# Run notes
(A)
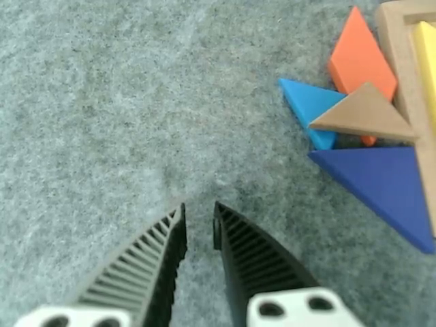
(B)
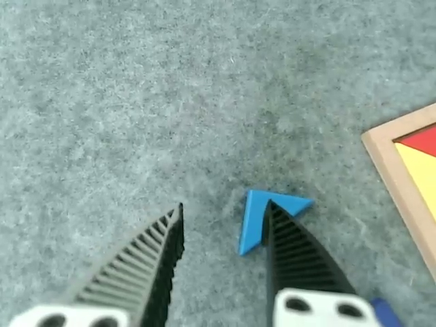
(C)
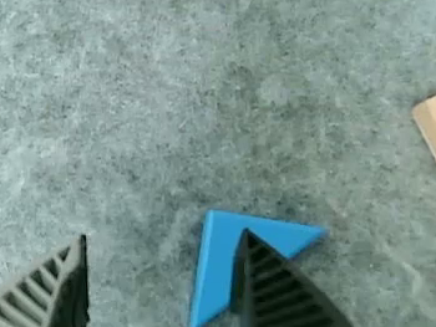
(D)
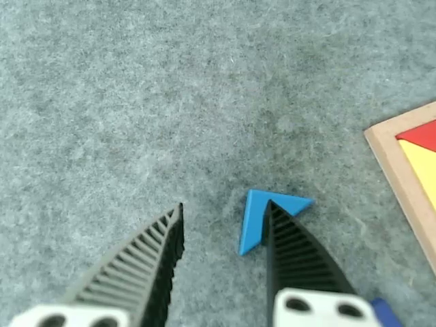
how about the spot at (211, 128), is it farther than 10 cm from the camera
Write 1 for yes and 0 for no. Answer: 1
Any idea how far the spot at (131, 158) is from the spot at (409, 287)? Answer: 16.3 cm.
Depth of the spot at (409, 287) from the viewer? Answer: 15.7 cm.
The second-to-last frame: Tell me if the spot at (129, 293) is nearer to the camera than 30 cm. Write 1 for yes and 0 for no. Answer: 1
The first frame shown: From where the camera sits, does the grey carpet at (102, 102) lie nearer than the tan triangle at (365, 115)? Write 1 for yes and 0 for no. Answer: 0
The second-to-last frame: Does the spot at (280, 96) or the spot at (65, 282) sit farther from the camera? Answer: The spot at (280, 96).
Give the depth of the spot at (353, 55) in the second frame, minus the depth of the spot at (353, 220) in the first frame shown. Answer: 4.3 cm.
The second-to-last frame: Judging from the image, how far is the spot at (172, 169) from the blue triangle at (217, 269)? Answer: 3.4 cm.
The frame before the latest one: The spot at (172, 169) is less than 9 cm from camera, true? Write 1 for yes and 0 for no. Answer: 0
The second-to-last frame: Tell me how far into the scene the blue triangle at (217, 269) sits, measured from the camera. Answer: 15.9 cm.
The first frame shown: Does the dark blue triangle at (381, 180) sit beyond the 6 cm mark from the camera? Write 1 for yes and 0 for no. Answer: 1
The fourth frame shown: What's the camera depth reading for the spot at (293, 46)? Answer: 18.8 cm.
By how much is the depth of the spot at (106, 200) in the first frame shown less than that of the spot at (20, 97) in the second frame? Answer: 3.4 cm.
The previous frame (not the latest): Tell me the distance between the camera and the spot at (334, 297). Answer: 16.9 cm.
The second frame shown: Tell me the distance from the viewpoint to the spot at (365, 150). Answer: 17.3 cm.
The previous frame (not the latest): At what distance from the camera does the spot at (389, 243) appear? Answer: 17.4 cm.
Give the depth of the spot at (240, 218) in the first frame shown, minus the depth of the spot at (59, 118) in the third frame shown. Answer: -5.5 cm.
